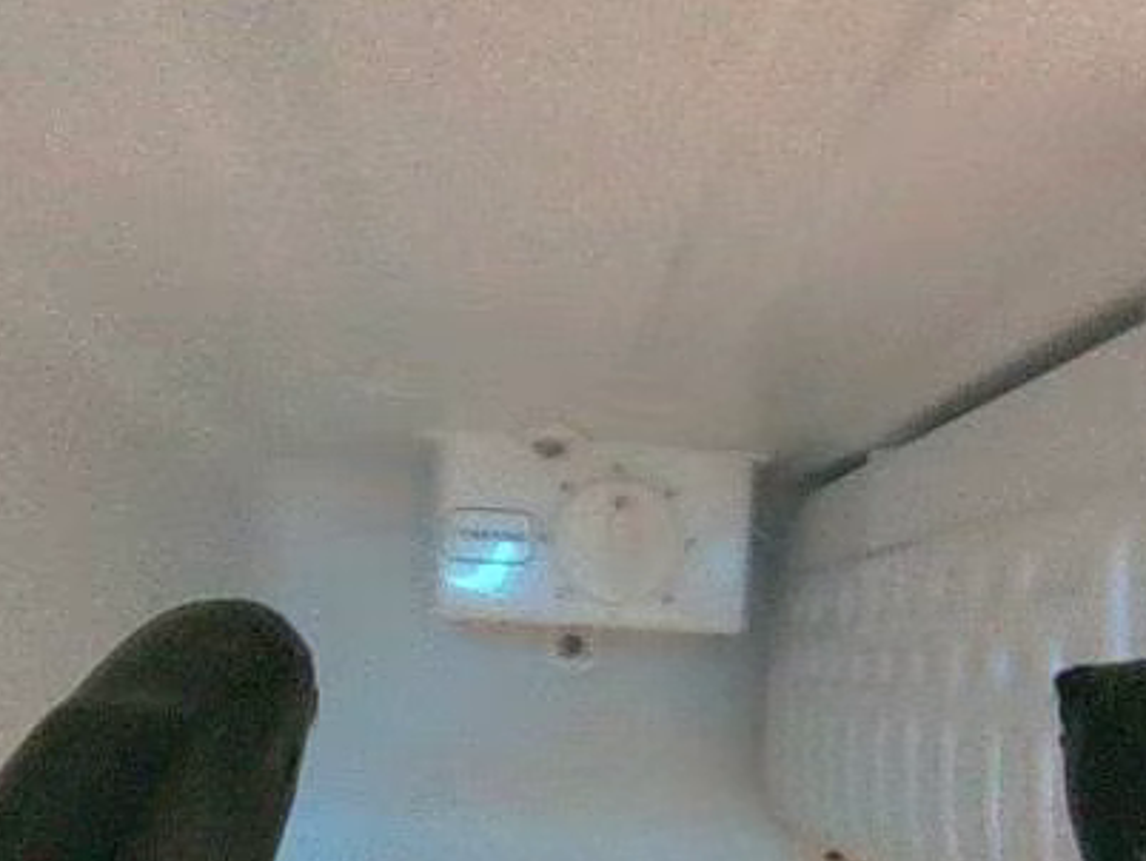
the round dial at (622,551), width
approximately 0.030 m
